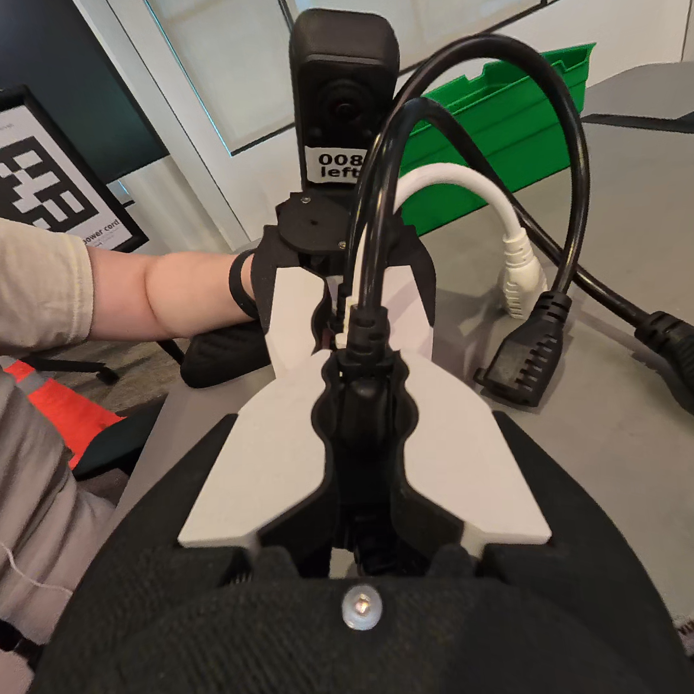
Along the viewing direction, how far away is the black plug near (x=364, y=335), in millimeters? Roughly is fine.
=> 120
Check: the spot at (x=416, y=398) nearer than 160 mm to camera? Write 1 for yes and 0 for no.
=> 1
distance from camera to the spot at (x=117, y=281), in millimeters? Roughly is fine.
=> 378
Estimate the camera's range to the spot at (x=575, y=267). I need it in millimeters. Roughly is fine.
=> 182
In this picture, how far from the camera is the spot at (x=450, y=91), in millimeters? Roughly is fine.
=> 501
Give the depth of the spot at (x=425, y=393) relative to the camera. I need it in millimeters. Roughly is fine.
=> 98
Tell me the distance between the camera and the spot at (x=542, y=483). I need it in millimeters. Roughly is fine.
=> 69
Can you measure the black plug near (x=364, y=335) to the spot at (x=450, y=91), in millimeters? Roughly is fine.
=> 538
